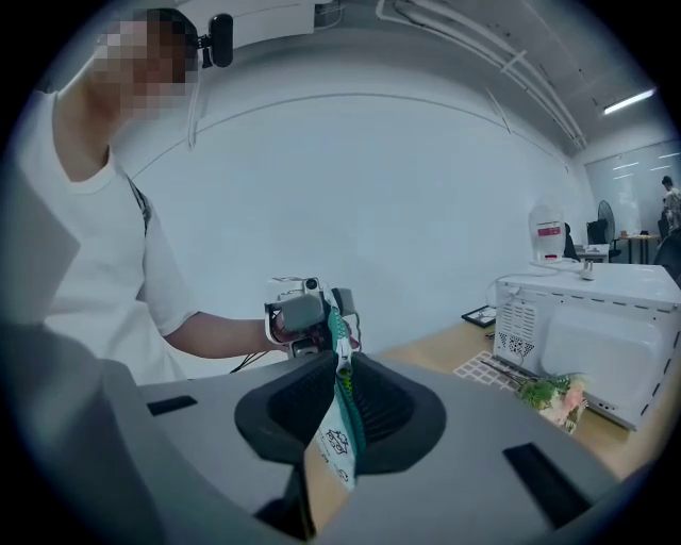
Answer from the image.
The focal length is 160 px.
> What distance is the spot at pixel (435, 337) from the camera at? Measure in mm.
611mm
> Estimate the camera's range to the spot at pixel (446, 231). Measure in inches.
30.6in
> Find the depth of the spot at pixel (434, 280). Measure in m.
0.783m
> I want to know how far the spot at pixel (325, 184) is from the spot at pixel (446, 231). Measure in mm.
684mm
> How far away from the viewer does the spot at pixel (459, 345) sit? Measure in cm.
50.5cm
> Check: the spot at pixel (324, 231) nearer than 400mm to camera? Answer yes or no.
no
